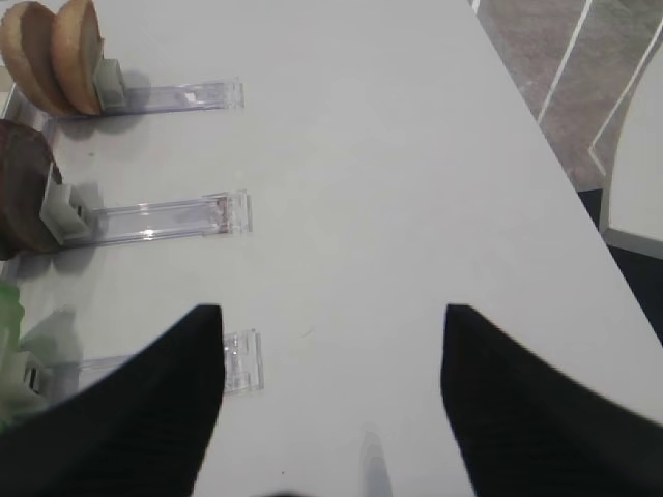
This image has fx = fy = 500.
From the viewpoint of this photo, the point at 288,305 is 36.3 centimeters away.
Looking through the camera, the point at 369,177 is about 44.1 centimeters away.
The point at 445,457 and the point at 369,177 sit about 23.1 centimeters from each other.
The depth of the point at 301,146 is 46.2 centimeters.
